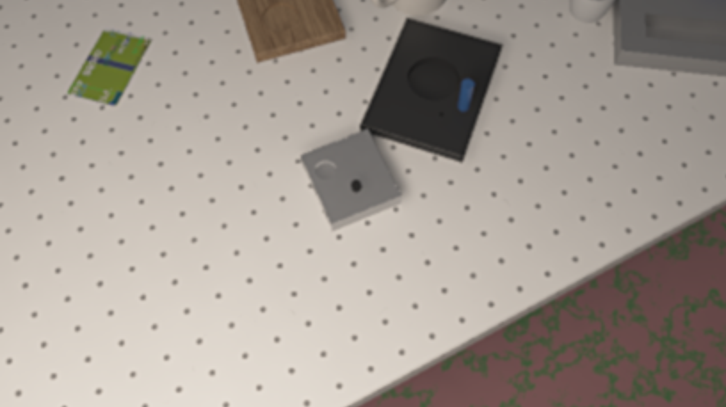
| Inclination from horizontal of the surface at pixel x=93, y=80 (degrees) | 0 |
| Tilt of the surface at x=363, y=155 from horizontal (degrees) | 0 |
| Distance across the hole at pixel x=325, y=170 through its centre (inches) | 0.8 |
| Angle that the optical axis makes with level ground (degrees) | 65 |
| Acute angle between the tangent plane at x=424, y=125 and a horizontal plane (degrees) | 0 |
